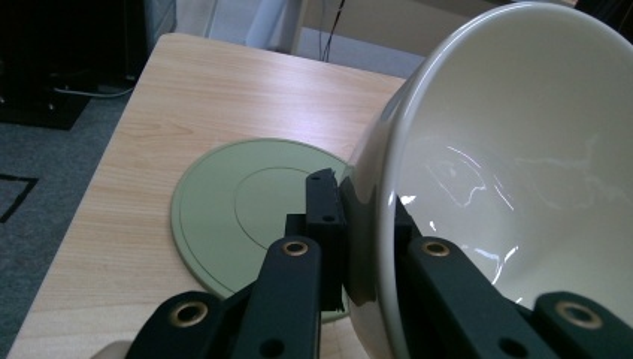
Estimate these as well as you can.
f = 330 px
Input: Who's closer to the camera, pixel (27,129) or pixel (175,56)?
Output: Pixel (175,56).
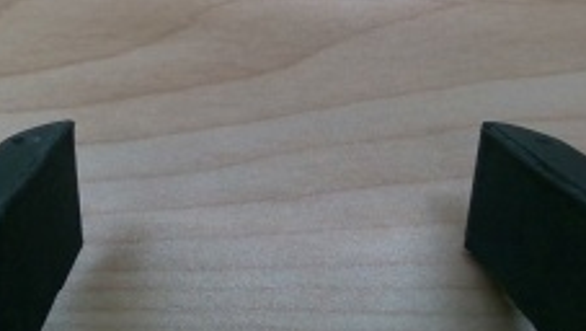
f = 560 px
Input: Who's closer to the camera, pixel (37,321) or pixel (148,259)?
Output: Pixel (37,321).
